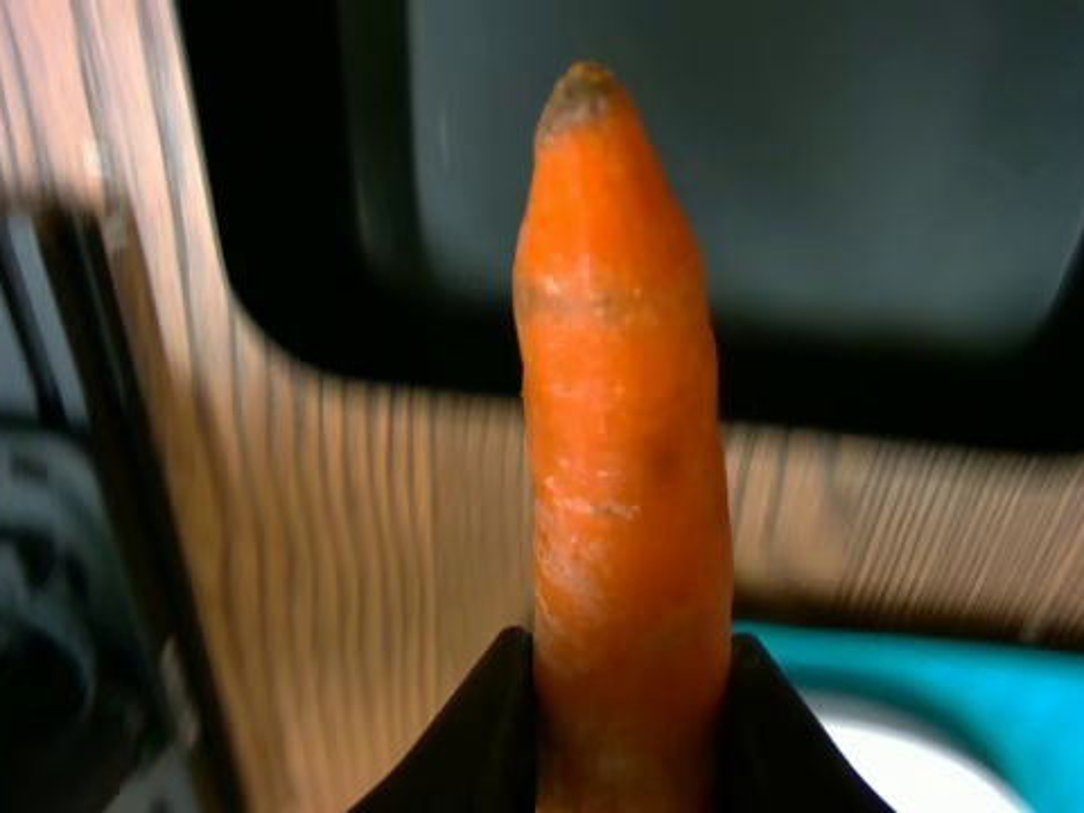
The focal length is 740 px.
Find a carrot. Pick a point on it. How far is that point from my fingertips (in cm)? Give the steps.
Where the fingertips would meet: at (620, 668), depth: about 9.5 cm
Carrot: at (613, 319), depth: about 6.8 cm
Ahead = object depth - fingertip depth = 6.8 - 9.5 = -2.7 cm
Right of the fingertips: about 0.0 cm
Down from the fingertips: about -4.2 cm
Distance = sqrt(ahead^2 + right^2 + down^2) = sqrt((-2.7)^2 + 0.0^2 + (-4.2)^2) = 5.0 cm
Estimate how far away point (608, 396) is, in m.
0.069
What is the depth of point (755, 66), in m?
0.152
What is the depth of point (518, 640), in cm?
8.8
